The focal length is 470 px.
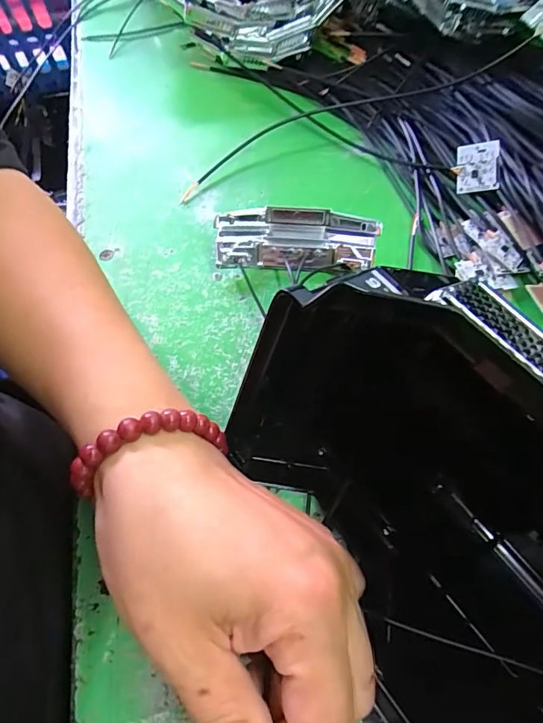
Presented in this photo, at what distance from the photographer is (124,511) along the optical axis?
147 mm

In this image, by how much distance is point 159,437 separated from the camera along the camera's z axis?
0.545ft

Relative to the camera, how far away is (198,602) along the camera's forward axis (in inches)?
5.40

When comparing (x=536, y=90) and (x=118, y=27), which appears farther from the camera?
(x=118, y=27)

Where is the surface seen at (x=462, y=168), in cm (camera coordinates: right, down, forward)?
(12.6, -12.7, 30.8)

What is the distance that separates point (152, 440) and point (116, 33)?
17.39 inches

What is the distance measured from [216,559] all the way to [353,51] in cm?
42.3

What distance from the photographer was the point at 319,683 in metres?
0.132

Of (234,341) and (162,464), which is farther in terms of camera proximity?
(234,341)

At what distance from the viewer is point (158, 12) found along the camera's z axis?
0.445 m

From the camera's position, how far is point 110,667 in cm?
19.9

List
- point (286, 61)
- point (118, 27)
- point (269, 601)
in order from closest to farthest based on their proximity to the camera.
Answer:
point (269, 601)
point (286, 61)
point (118, 27)

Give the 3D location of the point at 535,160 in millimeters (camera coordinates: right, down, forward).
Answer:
(174, -132, 309)

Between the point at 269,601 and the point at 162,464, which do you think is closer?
the point at 269,601

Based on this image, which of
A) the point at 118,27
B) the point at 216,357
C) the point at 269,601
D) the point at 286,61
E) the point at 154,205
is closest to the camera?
the point at 269,601

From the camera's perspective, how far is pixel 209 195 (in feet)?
1.098

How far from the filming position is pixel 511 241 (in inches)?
11.38

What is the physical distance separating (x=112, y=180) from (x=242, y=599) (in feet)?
1.021

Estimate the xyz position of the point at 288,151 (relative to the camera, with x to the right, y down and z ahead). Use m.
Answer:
(0.013, -0.159, 0.354)

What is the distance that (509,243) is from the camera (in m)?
0.288

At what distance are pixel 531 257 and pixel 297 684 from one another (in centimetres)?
26.5

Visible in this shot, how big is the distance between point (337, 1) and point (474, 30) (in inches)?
4.42

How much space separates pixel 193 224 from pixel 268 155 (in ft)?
0.279
